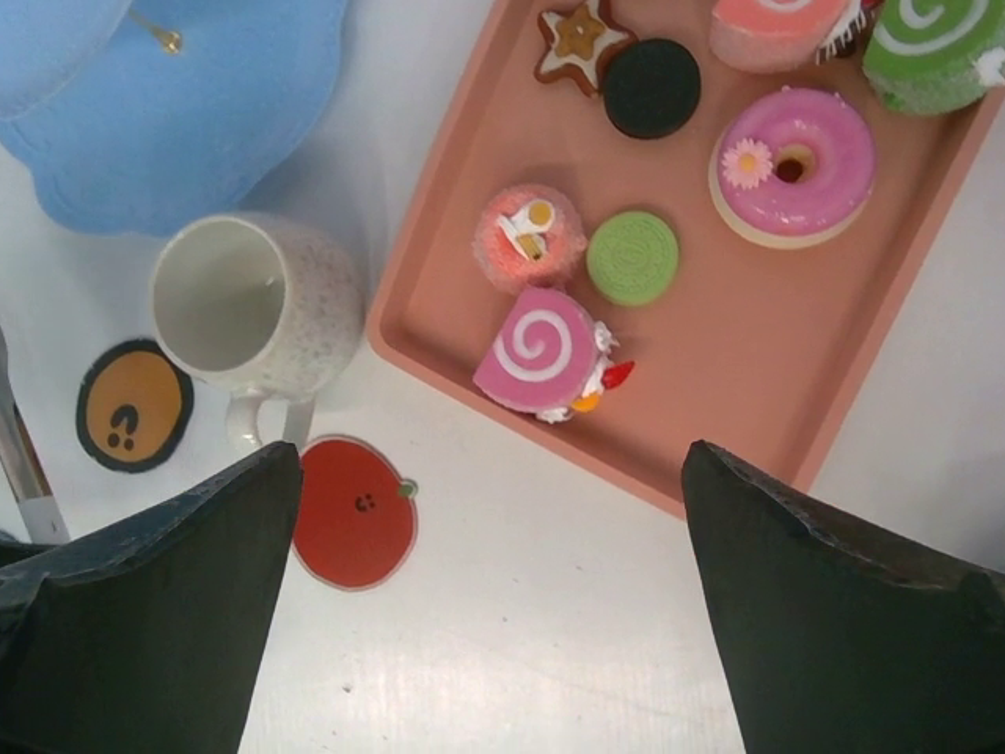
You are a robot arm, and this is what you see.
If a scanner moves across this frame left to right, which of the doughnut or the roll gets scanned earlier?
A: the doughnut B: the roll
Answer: B
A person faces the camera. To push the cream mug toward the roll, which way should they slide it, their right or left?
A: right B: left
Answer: B
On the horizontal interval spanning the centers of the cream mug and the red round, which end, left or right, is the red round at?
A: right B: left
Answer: A
